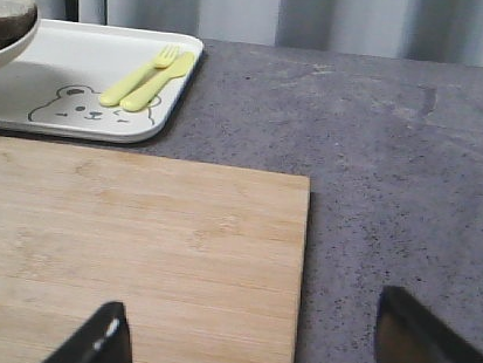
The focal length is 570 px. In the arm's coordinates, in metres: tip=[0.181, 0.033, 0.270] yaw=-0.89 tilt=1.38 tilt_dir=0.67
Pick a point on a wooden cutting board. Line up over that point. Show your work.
Wooden cutting board: pixel (5, 245)
Where the gripper would land: below the image
Error right in the image ~ -0.147 m
Error up in the image ~ 0.199 m
Image right, in the arm's axes = (cos(yaw), sin(yaw)) = (cos(-0.89), sin(-0.89)) = (0.629, -0.777)
Image up, in the arm's axes = (-sin(yaw), cos(yaw)) = (0.777, 0.629)
Move = error right * image right + error up * image up = -0.147 * (0.629, -0.777) + 0.199 * (0.777, 0.629) = (0.062, 0.239) m
Target = tip + move = (0.181, 0.033) + (0.062, 0.239) = (0.243, 0.272) m
Length of the move = sqrt(0.062**2 + 0.239**2) = 0.247 m
Already lined up (within 0.02 m)? 0.247 >= 0.02, so no
